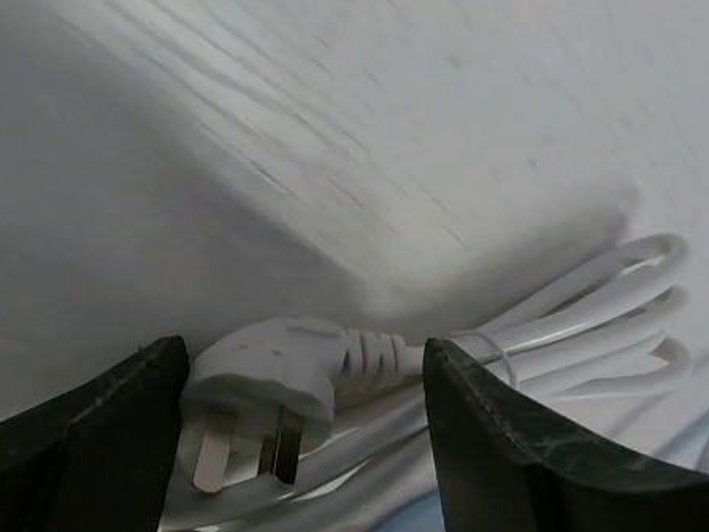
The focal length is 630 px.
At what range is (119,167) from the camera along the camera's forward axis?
126 mm

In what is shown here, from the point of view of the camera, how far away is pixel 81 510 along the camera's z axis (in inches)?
3.42

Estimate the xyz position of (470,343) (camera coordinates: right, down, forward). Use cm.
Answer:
(3.3, 2.3, 18.2)

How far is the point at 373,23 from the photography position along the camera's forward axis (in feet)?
0.464

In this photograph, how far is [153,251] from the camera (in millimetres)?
136

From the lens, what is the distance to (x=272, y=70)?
13.4 cm

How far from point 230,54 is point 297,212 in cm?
4.0

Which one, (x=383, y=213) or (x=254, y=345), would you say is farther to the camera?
(x=383, y=213)

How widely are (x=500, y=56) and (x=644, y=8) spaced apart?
0.052 meters

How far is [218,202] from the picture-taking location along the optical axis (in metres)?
0.140

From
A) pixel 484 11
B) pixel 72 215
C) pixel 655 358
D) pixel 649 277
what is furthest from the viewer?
pixel 655 358

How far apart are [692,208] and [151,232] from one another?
0.638ft

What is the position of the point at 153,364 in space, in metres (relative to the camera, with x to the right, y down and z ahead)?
(-0.041, 0.020, 0.124)

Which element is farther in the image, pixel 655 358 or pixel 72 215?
pixel 655 358

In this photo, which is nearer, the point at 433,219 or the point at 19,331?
the point at 19,331

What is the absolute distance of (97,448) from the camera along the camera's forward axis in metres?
0.093

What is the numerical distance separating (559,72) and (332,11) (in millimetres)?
72

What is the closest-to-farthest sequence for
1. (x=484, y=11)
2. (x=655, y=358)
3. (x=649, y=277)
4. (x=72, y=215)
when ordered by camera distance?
(x=72, y=215) → (x=484, y=11) → (x=649, y=277) → (x=655, y=358)

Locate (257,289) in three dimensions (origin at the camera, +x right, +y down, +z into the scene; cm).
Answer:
(-2.4, 0.6, 15.4)

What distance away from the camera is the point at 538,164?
18.5 centimetres

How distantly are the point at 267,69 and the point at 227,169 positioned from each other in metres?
0.023

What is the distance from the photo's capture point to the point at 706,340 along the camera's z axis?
0.279m

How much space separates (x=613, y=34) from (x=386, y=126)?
76mm
